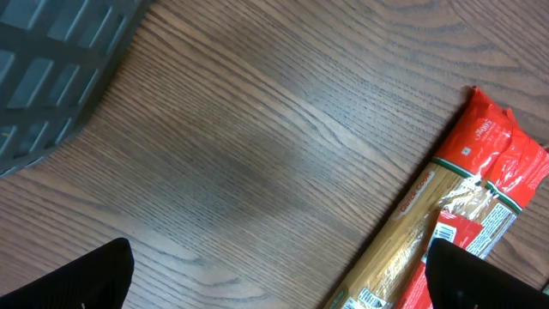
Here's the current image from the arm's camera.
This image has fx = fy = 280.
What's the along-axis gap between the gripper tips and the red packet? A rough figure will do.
91 millimetres
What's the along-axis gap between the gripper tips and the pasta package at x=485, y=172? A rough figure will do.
112 millimetres
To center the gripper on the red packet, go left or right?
right
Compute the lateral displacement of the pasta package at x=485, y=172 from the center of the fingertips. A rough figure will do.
right 159 millimetres
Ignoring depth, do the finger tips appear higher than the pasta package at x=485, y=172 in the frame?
no
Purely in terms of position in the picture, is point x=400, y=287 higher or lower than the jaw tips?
lower
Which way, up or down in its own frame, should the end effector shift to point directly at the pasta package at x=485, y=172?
down
